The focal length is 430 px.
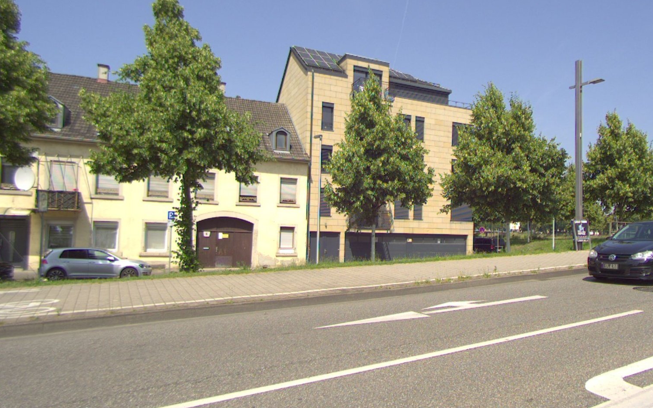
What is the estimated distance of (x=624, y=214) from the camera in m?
22.7

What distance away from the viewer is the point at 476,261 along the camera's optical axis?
41.0 ft

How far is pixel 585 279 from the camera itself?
31.5 feet

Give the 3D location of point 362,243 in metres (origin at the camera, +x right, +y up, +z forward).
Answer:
(2.45, -2.53, 28.51)

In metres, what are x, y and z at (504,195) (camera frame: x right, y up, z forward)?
(8.46, 0.38, 19.65)

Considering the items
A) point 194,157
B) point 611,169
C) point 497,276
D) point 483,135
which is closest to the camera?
point 497,276

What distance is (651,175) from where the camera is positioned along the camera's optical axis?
2080 cm

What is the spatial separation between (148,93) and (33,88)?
3604mm

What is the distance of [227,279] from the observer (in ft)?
31.3

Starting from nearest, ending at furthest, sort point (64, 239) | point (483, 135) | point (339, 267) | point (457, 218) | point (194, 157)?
point (339, 267)
point (194, 157)
point (483, 135)
point (64, 239)
point (457, 218)

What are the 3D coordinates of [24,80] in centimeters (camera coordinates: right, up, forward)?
(-898, 356, 1362)

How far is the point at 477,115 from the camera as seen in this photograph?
20.2 metres

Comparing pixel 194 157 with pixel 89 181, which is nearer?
pixel 194 157

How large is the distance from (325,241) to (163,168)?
47.0 ft

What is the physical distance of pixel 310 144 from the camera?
2732 centimetres

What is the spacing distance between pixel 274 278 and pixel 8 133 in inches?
341

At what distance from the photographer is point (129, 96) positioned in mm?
15563

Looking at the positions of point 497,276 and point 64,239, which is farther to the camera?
point 64,239

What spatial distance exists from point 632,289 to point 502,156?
1077 cm

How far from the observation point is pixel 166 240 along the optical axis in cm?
2426

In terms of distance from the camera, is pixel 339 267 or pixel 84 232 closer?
pixel 339 267

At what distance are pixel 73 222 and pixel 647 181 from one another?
1158 inches

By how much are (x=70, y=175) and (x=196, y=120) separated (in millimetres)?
13094
